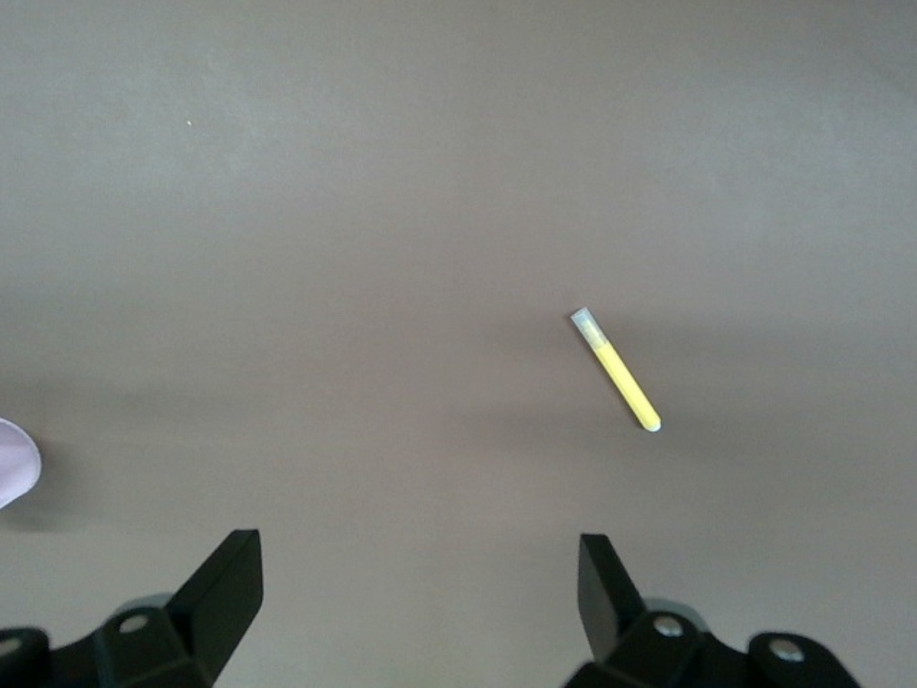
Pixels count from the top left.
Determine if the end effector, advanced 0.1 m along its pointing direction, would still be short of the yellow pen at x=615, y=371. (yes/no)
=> yes
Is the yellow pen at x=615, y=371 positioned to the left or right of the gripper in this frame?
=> I'd say right.
